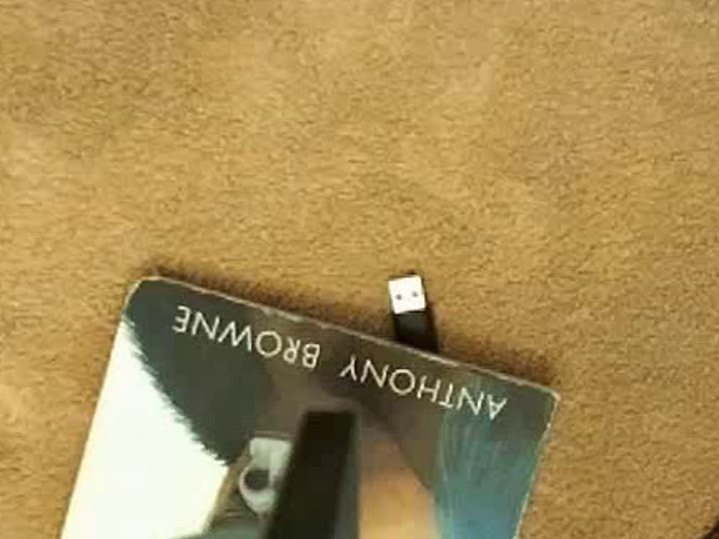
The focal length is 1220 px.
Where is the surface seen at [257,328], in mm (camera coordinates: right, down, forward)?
(-36, 22, 445)

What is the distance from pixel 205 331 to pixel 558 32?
170mm

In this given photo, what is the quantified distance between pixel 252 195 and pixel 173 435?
9.2cm

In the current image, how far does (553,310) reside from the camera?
459 millimetres

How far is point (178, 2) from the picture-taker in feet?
1.49

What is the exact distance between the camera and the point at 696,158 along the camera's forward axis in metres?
0.46

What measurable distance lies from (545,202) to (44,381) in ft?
0.64

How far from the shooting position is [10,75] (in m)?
0.45

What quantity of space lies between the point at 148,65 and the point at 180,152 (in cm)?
3.3

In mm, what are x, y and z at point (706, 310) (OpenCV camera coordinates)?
(133, 16, 460)

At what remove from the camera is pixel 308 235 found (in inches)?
17.96

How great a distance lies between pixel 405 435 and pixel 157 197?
12.6 centimetres

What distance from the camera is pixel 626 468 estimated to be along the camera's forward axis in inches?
18.19

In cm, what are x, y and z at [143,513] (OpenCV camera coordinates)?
(-7.8, 8.9, 44.8)

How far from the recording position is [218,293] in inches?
17.53

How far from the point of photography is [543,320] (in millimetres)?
459

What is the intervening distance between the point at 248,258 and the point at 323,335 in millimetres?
41

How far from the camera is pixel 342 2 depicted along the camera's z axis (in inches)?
17.83
